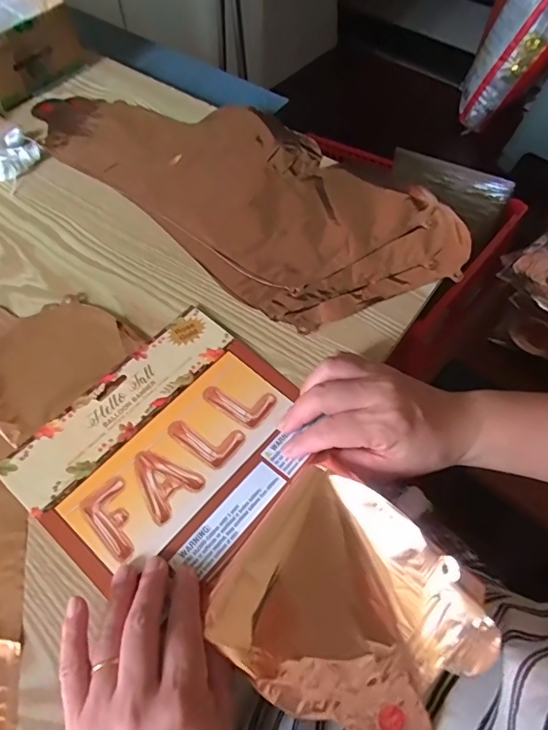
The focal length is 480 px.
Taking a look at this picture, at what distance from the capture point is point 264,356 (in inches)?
15.43

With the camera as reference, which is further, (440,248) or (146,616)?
(440,248)

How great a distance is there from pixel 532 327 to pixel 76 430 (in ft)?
2.16

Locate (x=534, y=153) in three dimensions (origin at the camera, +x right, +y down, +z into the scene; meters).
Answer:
(0.918, -0.748, 1.706)

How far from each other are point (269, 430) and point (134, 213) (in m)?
0.27

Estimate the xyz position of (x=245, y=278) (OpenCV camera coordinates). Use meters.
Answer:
(-0.025, -0.077, 0.433)

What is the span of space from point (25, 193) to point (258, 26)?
1166mm

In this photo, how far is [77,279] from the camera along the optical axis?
434 mm

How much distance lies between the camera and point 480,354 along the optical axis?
0.77m

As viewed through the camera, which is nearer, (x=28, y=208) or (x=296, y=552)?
(x=296, y=552)

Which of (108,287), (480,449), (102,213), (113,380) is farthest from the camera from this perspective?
(102,213)

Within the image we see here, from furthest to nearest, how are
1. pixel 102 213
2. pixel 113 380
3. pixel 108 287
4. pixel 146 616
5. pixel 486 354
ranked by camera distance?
pixel 486 354
pixel 102 213
pixel 108 287
pixel 113 380
pixel 146 616

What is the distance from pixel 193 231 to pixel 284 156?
146mm

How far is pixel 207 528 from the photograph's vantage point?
1.061 feet

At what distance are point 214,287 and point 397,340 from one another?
16.5 centimetres

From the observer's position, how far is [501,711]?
25.9 cm

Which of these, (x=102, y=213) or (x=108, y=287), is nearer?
(x=108, y=287)

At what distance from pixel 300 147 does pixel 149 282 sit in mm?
237

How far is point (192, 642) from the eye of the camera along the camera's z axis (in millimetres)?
258

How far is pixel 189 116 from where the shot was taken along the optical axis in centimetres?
55.8

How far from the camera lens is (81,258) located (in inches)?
17.69

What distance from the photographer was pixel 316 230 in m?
0.46

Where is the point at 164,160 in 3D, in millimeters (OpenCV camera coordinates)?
(-118, -220, 521)
